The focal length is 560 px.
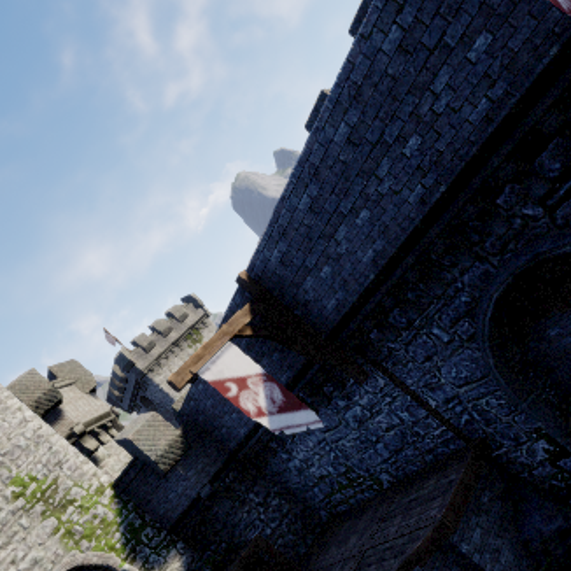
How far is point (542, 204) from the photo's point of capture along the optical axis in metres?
9.05

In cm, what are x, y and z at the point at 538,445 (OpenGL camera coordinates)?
(578, -366, -1212)

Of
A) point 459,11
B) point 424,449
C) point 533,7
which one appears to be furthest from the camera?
point 424,449

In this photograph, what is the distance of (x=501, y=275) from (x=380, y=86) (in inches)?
156

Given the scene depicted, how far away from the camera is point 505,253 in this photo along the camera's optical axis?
9946 millimetres

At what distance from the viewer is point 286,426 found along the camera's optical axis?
38.7ft

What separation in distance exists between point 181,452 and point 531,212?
15087mm

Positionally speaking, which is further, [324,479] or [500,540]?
[324,479]

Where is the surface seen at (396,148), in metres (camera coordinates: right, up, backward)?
(1.93, 2.30, -9.53)

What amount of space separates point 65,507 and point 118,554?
2.42m

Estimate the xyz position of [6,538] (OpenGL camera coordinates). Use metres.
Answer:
(-8.91, -8.22, -18.31)

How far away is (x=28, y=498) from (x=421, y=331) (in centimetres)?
1485

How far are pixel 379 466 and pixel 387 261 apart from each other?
8.06 meters

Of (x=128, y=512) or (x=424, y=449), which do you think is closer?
(x=424, y=449)

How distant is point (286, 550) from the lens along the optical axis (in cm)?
1994

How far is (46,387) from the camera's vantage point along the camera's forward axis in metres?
24.9

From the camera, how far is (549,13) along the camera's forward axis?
713cm

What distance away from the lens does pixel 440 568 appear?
11.7m

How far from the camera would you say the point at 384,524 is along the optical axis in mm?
14561

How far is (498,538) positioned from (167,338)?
5016 centimetres

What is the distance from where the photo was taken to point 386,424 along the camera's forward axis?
590 inches

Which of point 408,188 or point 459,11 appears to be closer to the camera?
point 459,11

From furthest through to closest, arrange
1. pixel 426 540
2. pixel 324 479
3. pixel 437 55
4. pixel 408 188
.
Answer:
pixel 324 479, pixel 426 540, pixel 408 188, pixel 437 55
